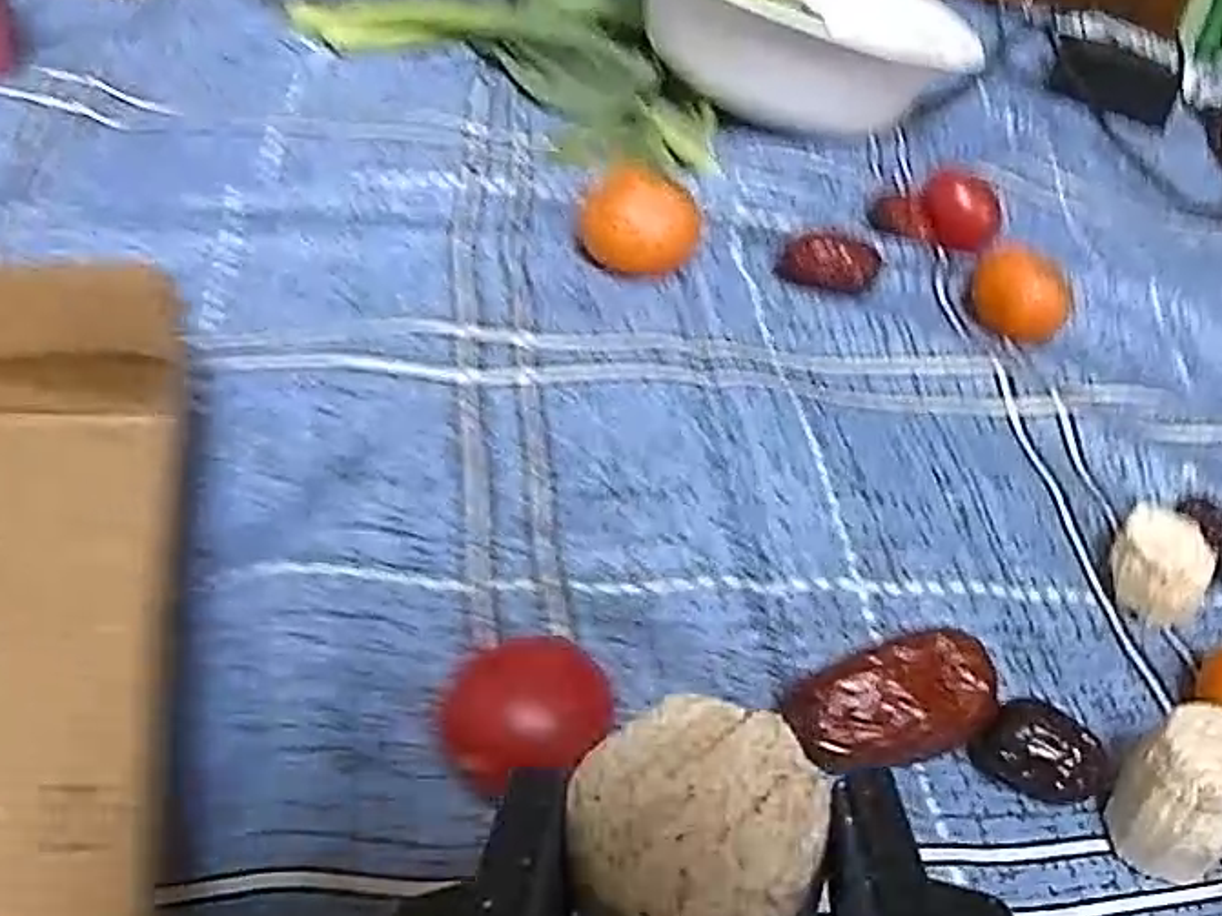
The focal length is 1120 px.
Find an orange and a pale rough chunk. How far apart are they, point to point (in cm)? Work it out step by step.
Orange: at (632, 221), depth ~ 31.4 cm
Pale rough chunk: at (703, 813), depth ~ 10.8 cm
Gap in the image plane ~ 11.4 cm
Depth gap = 31.4 - 10.8 = 20.6 cm
Total distance = sqrt(gap in the image plane**2 + depth gap**2) = sqrt(11.4**2 + 20.6**2) = 23.5 cm
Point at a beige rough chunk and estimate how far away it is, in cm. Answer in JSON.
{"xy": [1159, 550], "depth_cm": 26.6}
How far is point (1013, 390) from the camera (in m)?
0.327
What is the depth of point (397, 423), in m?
0.261
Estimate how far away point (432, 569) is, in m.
0.230
